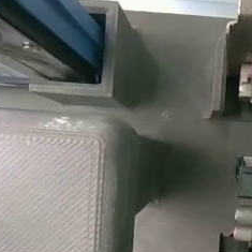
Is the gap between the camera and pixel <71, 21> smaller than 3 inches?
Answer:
No
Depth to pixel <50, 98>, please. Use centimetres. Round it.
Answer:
20 centimetres
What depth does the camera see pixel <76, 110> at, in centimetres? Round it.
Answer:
21 centimetres
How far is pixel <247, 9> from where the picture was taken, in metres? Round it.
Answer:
0.09 metres
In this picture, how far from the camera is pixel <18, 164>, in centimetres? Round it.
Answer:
7 centimetres
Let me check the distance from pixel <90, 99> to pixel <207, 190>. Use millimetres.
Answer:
70 millimetres
